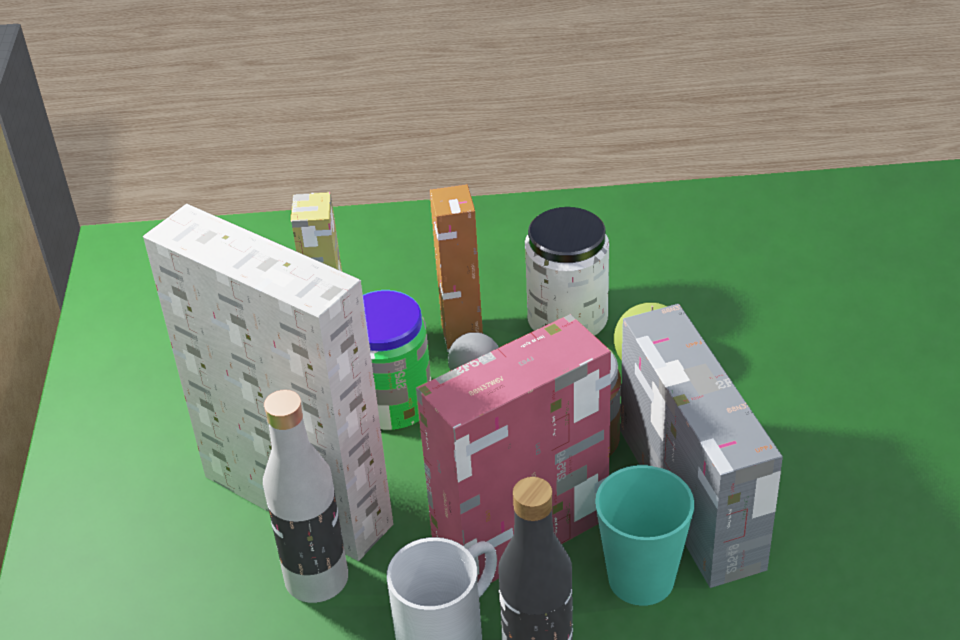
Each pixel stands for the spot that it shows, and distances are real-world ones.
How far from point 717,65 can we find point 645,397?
6.853ft

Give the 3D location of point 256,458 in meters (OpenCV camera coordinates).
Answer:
(-0.212, 0.131, 1.367)

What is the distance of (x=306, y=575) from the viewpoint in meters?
1.308

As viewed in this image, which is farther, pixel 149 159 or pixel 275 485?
pixel 149 159

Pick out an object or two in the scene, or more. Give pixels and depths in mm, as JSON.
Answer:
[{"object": "box", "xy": [456, 262], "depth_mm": 1497}]

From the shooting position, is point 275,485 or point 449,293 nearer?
point 275,485

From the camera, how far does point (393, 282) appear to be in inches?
65.79

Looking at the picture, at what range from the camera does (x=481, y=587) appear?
130.3cm

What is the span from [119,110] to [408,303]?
6.695 ft

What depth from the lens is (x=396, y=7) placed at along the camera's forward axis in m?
3.579

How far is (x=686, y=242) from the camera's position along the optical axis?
5.578ft

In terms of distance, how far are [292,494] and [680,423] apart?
34.8 cm

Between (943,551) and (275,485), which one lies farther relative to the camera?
(943,551)

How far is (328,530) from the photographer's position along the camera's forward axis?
1283 millimetres

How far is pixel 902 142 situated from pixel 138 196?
5.303ft

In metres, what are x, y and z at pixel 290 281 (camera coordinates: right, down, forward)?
(-0.157, -0.032, 1.195)

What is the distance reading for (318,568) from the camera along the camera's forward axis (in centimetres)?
130.4

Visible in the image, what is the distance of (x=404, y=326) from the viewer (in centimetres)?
142.4
